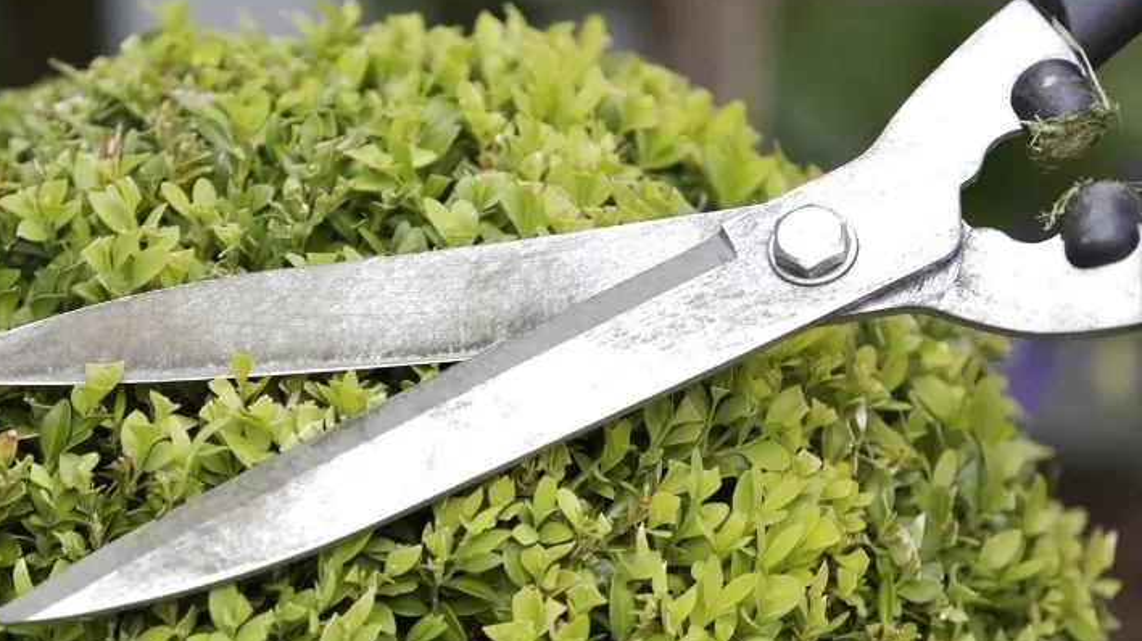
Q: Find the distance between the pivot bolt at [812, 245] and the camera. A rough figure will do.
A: About 0.61 m
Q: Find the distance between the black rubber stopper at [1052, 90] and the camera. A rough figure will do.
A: About 0.61 m
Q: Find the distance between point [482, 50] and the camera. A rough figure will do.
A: About 0.71 m
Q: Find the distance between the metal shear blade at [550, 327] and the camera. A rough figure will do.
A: About 0.61 m
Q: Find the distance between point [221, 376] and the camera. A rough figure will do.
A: About 0.61 m
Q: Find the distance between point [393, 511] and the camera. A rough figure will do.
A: About 0.59 m
